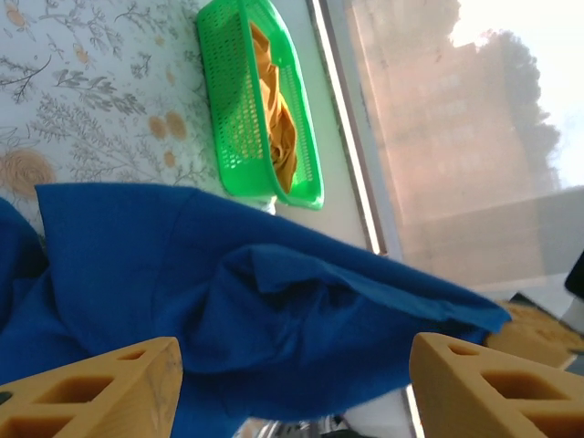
Taking 100 mm as the threshold, is point [66, 130] beyond it from the camera? (yes/no)

yes

How far away from the viewer does point [564, 61] sit, in millimetres?

623

From where this photo was taken, how far away is point [263, 54], in millimetres?

632

